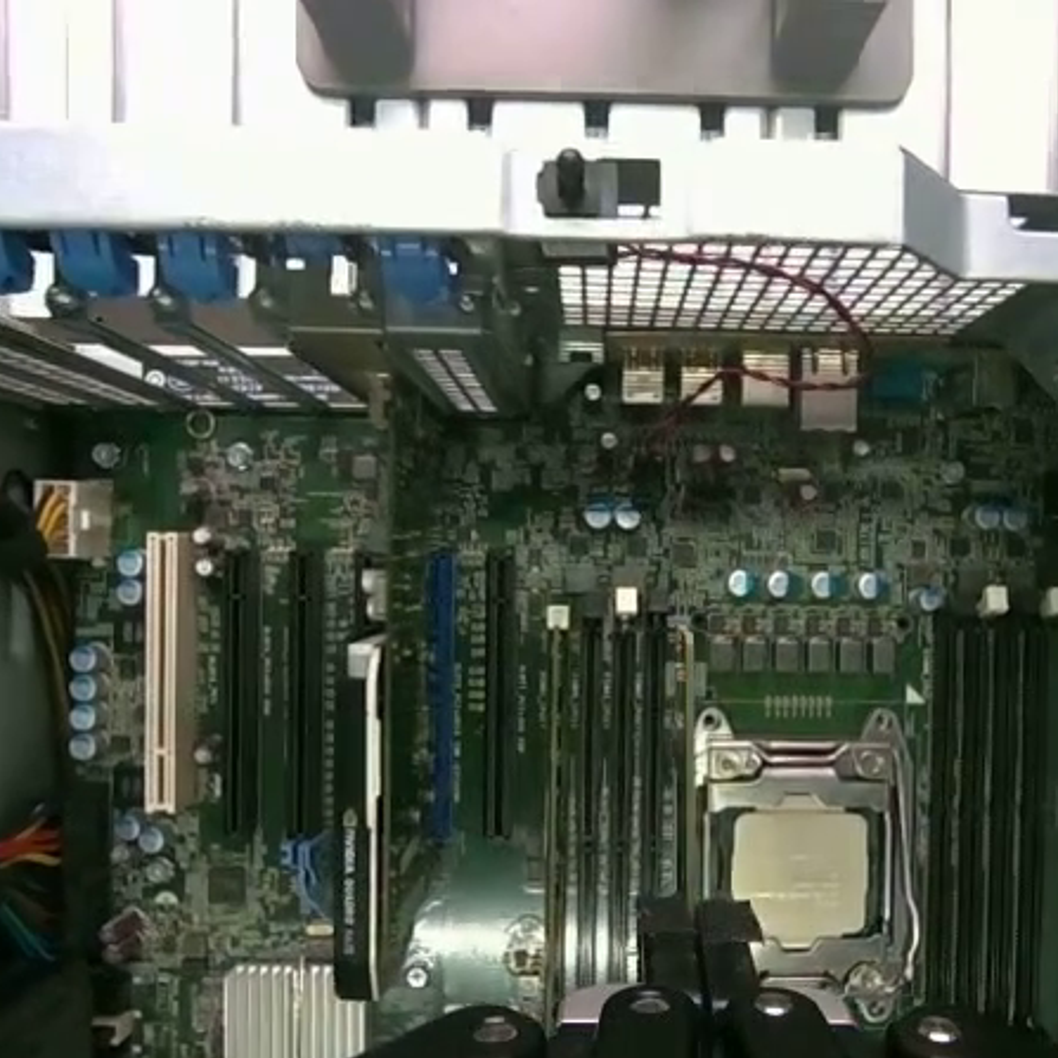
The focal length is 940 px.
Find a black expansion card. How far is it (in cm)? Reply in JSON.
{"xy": [358, 829], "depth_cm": 23.1}
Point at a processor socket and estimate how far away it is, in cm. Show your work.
Location: (808, 869)
Edges: (705, 860), (908, 847)
Apparent size = sqrt((908 - 705)^2 + (860 - 847)^2) = 203 px
Physical size: about 6.7 cm
Distance from the camera = focal length * physical size / apparent size = 940 * 6.7 / 203 = 31.0 cm
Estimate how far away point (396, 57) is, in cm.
30.7
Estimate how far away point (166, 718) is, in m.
0.282
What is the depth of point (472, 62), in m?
0.311
